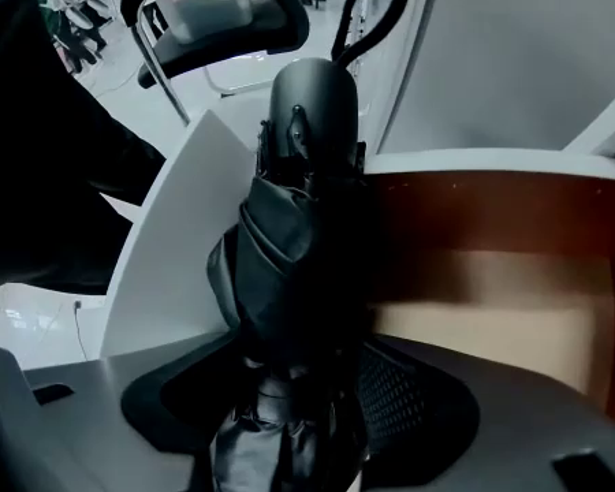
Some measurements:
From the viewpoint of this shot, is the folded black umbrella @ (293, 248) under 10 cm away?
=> Yes
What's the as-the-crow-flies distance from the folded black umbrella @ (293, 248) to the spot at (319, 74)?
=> 7.7 cm
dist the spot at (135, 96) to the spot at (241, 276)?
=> 135.3 cm
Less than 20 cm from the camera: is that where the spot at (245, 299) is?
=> Yes
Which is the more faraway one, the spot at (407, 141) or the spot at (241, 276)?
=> The spot at (407, 141)
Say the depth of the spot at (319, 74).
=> 7.4 cm
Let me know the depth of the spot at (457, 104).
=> 29.1 cm
